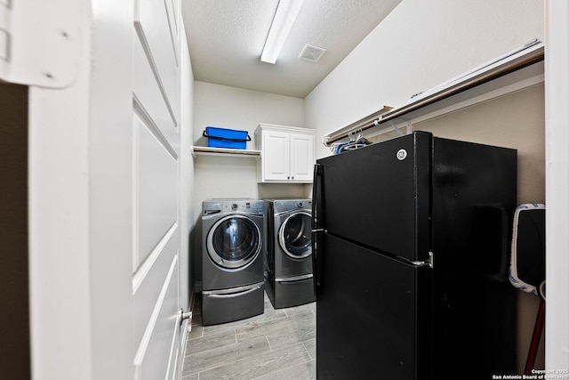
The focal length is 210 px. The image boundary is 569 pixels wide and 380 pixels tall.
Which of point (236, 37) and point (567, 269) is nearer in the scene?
point (567, 269)

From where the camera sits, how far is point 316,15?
1.78m

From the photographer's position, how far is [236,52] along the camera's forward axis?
2.25 metres

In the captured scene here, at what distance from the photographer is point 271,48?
6.90ft

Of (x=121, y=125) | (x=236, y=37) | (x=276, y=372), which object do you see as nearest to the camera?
(x=121, y=125)

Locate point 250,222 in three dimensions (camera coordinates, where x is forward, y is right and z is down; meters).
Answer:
(2.29, -0.38, 0.37)

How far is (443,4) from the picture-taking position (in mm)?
1364

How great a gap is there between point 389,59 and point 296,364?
2657 millimetres

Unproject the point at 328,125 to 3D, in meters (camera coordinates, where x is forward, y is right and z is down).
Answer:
(2.70, 0.58, -0.85)

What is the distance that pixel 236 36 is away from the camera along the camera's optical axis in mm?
2027

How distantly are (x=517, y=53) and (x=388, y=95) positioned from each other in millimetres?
956

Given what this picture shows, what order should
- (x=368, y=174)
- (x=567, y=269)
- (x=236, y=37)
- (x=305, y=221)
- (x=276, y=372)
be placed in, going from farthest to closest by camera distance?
1. (x=305, y=221)
2. (x=236, y=37)
3. (x=276, y=372)
4. (x=368, y=174)
5. (x=567, y=269)

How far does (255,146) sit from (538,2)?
2709 mm

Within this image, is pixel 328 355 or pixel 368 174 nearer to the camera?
pixel 368 174

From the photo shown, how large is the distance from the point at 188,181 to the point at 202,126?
1.08 metres

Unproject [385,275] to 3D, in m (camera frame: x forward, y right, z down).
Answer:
(0.91, 0.44, 0.38)

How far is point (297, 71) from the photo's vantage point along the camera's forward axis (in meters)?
2.59

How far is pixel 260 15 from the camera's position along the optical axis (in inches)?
70.5

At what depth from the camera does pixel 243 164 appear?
10.1 feet

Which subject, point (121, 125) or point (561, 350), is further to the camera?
point (561, 350)

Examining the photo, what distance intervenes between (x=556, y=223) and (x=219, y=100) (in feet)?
10.6

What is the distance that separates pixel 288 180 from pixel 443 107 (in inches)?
72.7

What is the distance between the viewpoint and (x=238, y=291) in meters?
2.21
